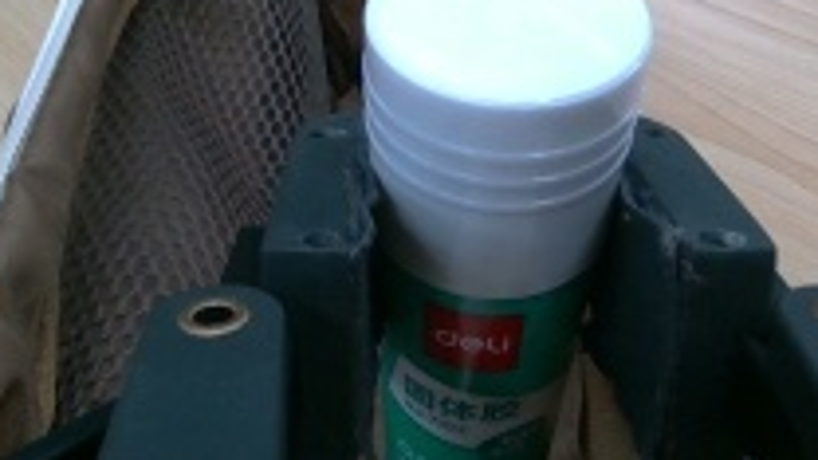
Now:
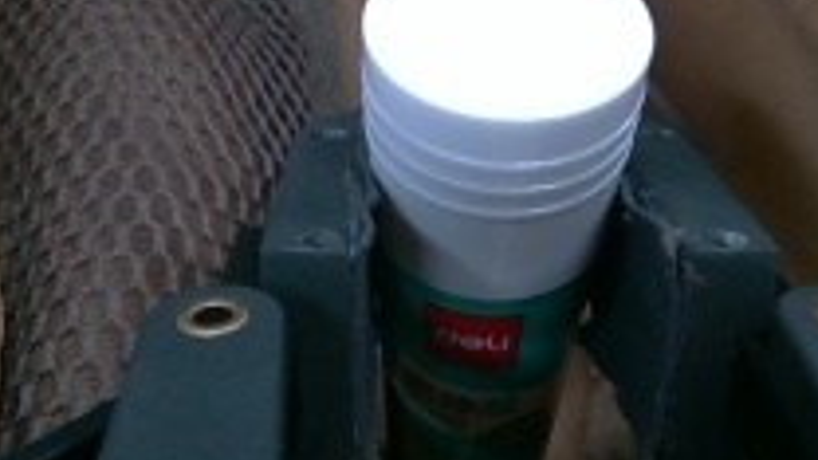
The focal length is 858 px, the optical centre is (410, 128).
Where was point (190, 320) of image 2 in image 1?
on the gripper
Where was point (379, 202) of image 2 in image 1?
on the gripper
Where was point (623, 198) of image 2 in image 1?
on the gripper
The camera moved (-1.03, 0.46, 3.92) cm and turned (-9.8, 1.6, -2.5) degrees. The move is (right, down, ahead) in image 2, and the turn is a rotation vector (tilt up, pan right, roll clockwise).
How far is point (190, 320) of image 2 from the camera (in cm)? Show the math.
Same point in image 1: it moves with the camera, so can't triangulate
Depth ≈ 7.0 cm
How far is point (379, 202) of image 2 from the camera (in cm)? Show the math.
Same point in image 1: it moves with the camera, so can't triangulate
Depth ≈ 8.6 cm
